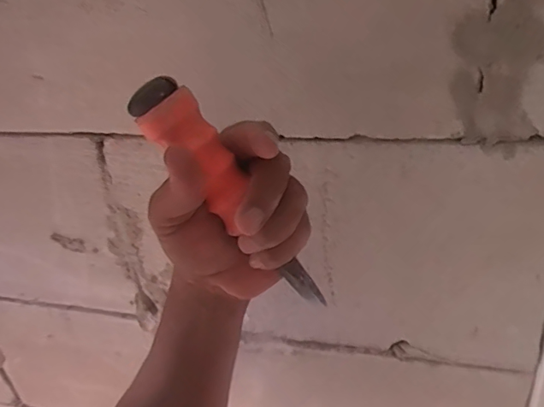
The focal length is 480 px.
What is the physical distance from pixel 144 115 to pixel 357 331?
0.883 feet

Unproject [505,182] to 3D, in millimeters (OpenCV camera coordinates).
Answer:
(154, -14, 319)

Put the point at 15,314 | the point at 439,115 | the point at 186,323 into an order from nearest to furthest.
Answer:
the point at 439,115
the point at 186,323
the point at 15,314

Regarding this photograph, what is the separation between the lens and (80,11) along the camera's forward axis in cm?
33.8

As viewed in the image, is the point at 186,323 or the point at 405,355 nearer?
the point at 186,323

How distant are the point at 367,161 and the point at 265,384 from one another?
27.3cm

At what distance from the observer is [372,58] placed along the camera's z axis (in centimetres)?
30.1

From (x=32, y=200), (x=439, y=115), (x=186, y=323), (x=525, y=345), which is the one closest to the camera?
(x=439, y=115)

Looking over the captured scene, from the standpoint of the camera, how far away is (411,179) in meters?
0.34

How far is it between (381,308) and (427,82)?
0.19 metres

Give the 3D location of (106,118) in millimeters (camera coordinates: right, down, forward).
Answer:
(-130, -67, 379)

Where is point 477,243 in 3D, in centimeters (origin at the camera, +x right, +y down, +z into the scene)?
(14.6, 2.8, 34.3)

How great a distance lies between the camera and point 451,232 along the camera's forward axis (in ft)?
1.13

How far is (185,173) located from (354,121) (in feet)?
0.45

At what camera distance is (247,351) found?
0.48 m

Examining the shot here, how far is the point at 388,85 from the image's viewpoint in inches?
12.08

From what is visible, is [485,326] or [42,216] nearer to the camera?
[485,326]

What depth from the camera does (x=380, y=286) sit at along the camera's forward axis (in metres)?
0.38

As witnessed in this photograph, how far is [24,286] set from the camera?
505 mm

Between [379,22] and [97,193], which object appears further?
[97,193]

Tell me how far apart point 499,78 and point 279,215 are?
15.6 cm

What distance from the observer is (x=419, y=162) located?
1.077 feet

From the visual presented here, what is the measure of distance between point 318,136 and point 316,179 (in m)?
0.03
